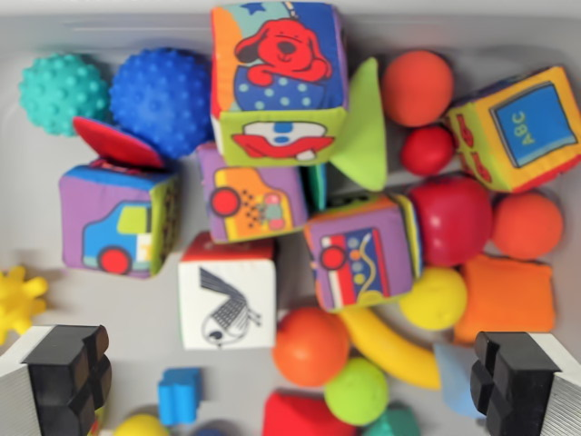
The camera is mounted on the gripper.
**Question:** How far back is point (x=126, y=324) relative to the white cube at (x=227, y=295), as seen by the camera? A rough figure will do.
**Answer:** Around 4in.

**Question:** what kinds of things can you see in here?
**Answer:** picture cubes, colorful balls, two spiky balls, a toy banana, some other colorful blocks and toys, and the gripper's jaws.

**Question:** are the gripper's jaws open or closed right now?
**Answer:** open

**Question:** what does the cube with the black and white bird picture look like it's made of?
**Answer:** soft fabric

